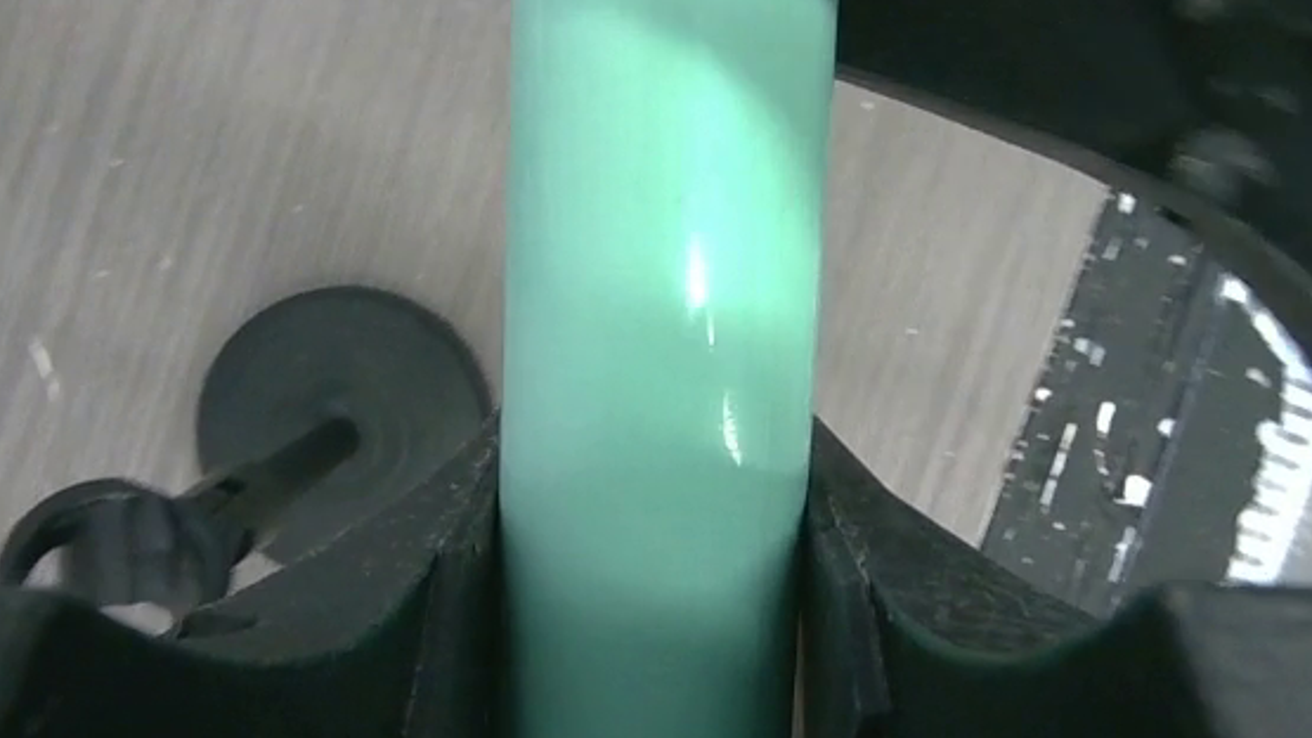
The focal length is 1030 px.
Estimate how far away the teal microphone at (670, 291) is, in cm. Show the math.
True size ≈ 3.0 cm
Edges: (506, 288), (818, 294)
Size in the image = √((818 - 506)² + (294 - 288)²) = 312 px
Distance from the camera = focal length · true size / size in the image = 1030 · 3.0 / 312 = 9.9 cm
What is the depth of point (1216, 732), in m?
0.03
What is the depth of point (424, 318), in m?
0.39
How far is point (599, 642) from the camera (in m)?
0.10
